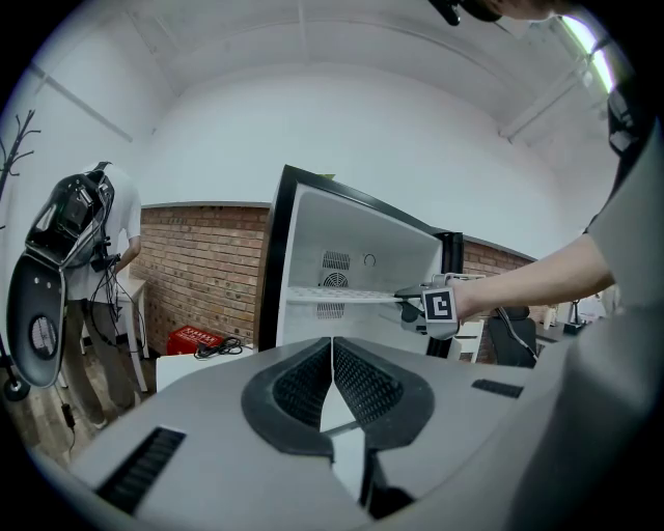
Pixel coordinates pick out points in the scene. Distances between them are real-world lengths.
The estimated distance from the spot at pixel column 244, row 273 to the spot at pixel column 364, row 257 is 79.1cm.
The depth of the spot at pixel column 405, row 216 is 27.9cm.
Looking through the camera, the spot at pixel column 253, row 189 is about 83.1cm away.
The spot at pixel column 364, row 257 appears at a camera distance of 49.8cm.
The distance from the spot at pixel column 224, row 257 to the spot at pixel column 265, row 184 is 55.0cm.
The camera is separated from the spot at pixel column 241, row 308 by 89.7cm.
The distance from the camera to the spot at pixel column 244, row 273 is 92.1cm.
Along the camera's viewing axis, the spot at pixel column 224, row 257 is 93.1cm out.
